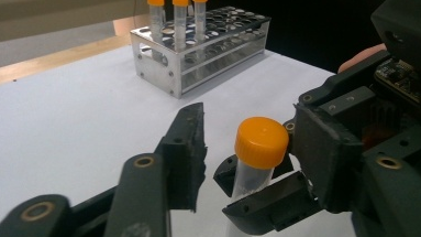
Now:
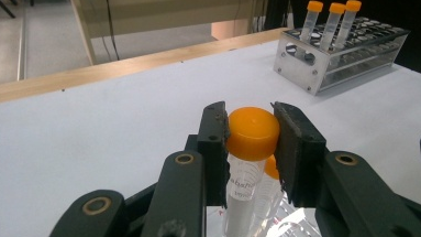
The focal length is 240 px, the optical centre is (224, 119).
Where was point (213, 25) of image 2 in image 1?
[115, 23]
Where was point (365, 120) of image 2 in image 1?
[229, 118]
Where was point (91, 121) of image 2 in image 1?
out of view
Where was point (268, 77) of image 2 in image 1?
[129, 85]
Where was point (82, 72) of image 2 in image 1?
out of view
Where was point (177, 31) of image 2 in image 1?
[74, 33]
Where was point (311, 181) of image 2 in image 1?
on the gripper
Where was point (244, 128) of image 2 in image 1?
moved
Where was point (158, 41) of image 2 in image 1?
[50, 47]
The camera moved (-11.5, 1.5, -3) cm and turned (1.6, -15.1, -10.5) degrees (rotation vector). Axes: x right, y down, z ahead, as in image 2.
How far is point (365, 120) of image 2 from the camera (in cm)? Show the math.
In image 1: (229, 118)
Lens distortion: small
With the camera's turn undone = (229, 118) rotated by (-1.6, 15.1, 10.5) degrees = (293, 132)
Disparity in x = 293 - 365 = -72 px
Pixels from centre = 293 - 224 = 69 px
Depth = (focal length * move right - pixels from centre * move ahead) / disparity = (240 * (-11.5) - 69 * (-3)) / (-72) = (-2760 - (-207)) / (-72) = -2553 / (-72) = 35.5 cm
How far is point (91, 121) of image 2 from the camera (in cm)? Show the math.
In image 1: out of view, so can't triangulate
Depth: about 30.9 cm
